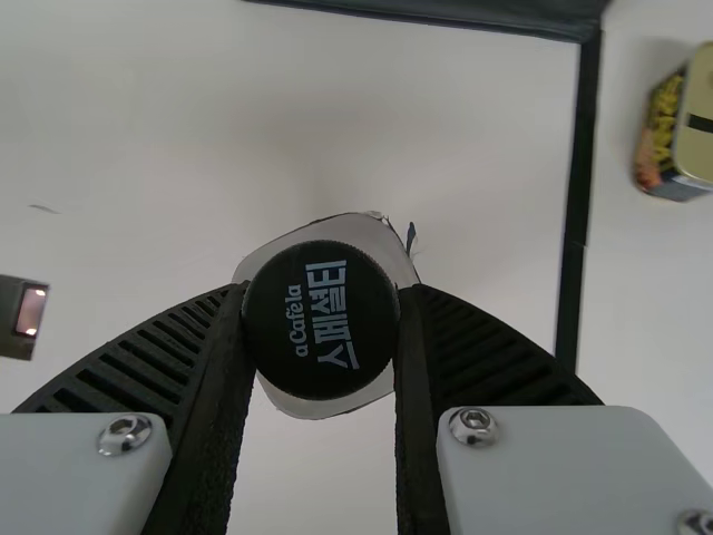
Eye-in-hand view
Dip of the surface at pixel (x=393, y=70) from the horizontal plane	0 degrees
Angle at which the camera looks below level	83 degrees
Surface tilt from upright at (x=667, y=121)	2 degrees
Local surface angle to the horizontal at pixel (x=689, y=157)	2 degrees
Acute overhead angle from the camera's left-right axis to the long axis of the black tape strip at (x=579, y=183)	81 degrees
